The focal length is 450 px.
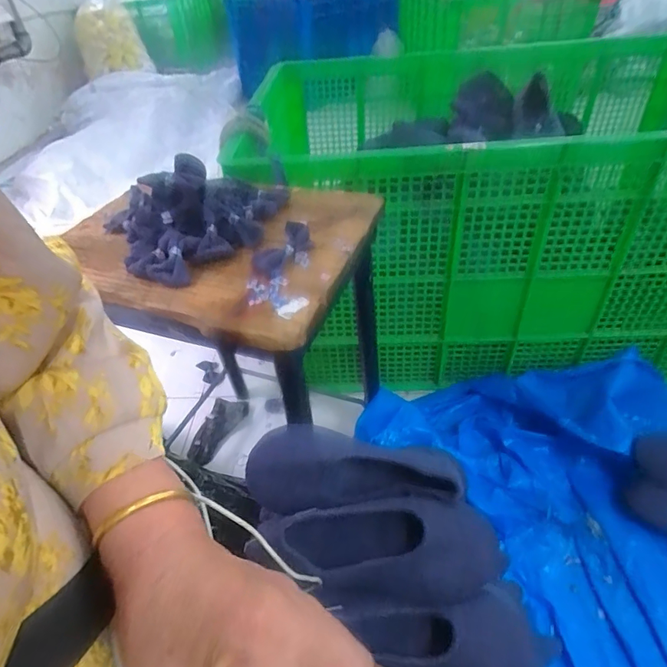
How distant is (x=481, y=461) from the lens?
848mm

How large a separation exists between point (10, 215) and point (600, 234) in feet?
2.637

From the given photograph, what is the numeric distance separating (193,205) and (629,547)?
0.818 meters

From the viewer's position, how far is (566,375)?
0.900 metres

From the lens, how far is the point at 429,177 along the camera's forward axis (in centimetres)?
67.3

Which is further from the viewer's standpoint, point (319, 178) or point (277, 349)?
point (319, 178)

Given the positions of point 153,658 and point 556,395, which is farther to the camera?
point 556,395

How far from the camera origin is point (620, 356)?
875 mm

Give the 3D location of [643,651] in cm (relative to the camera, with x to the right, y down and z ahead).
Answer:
(43.3, 44.4, 62.7)

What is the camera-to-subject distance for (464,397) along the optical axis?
966 millimetres

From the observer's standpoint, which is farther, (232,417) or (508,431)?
(232,417)

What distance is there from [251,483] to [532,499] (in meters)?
0.547

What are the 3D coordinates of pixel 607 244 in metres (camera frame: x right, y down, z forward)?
(0.460, -0.149, 0.754)

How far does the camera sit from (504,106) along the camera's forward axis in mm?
979

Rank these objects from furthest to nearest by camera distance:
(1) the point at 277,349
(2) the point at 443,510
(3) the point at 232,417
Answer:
1. (3) the point at 232,417
2. (2) the point at 443,510
3. (1) the point at 277,349

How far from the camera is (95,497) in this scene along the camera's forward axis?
23.9cm

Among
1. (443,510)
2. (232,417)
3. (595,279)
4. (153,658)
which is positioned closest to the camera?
(153,658)

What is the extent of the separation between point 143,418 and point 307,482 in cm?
25.0

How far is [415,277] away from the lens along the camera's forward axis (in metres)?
0.810

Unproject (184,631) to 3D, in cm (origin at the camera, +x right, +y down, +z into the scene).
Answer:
(-6.6, 13.1, 19.8)

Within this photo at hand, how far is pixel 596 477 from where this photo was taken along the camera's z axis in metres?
0.811

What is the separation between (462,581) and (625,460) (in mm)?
489

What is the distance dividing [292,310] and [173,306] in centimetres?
12.3
